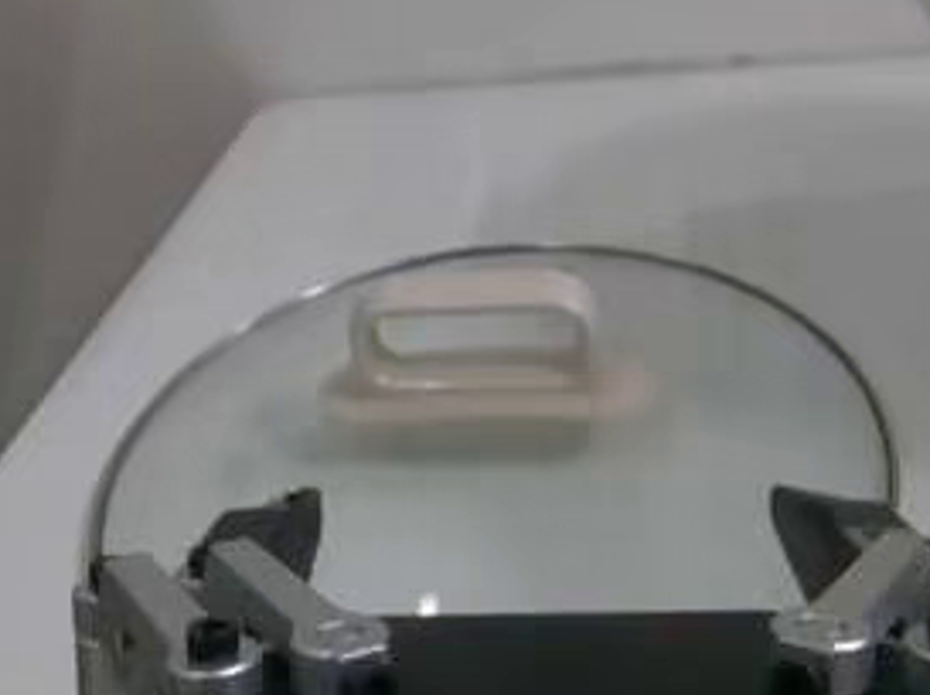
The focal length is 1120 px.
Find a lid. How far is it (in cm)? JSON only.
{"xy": [543, 410], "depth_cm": 38.6}
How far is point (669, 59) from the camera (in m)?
0.728
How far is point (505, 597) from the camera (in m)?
0.351
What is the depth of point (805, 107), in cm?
65.2
